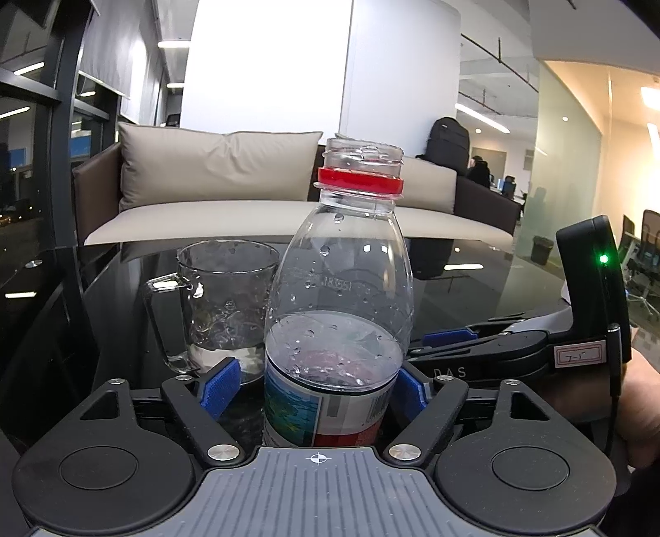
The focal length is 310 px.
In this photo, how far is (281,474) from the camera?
55 mm

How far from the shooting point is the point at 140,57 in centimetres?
284.3

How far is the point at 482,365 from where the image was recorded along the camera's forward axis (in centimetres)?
16.3

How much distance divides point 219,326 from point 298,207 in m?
1.164

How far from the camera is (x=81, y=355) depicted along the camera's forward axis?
9.45 inches

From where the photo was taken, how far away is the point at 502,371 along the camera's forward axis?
157 millimetres

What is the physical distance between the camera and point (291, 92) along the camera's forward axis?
157.7 centimetres

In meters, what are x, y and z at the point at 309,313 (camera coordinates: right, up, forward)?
(-0.003, -0.009, 0.119)

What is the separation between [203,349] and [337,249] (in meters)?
0.161

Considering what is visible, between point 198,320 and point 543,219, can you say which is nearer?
point 198,320

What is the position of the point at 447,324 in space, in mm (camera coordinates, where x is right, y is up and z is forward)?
(176, -46, 389)

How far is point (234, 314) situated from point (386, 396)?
129 millimetres

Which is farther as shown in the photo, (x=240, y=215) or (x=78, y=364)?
(x=240, y=215)

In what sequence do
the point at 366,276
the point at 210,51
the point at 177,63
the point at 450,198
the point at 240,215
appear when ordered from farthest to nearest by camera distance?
the point at 177,63 > the point at 450,198 > the point at 210,51 > the point at 240,215 > the point at 366,276

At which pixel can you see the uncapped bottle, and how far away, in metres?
(338, 289), 0.114 metres

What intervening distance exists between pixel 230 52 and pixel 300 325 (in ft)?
6.211

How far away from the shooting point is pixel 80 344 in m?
0.256

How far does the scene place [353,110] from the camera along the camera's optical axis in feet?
5.801
